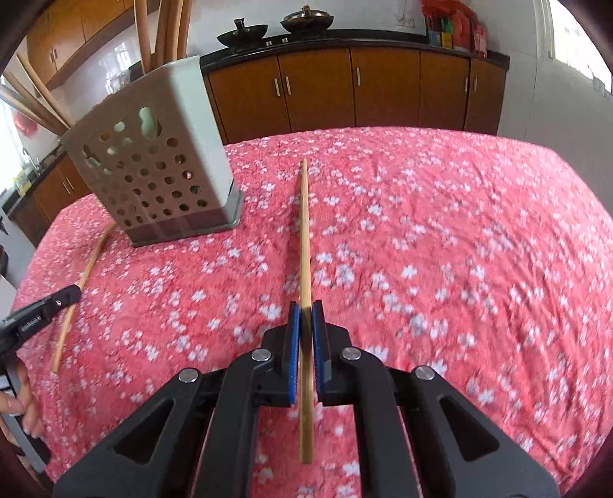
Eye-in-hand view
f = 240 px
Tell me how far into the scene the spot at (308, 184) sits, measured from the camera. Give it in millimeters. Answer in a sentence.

The distance between the lens and the spot at (308, 184) is 231 mm.

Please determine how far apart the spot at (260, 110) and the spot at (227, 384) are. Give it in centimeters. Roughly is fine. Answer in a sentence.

The actual distance between the spot at (260, 110) and the spot at (227, 384) is close to 140 cm.

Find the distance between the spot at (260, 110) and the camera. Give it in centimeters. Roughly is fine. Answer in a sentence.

Seen from the camera, the spot at (260, 110) lies at a depth of 117 cm.

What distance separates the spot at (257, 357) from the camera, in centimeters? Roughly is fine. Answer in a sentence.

From where the picture was taken, the spot at (257, 357) is about 8 cm away.

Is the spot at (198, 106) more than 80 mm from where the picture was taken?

yes

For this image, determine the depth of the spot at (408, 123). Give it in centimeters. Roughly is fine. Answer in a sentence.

The spot at (408, 123) sits 126 cm from the camera.

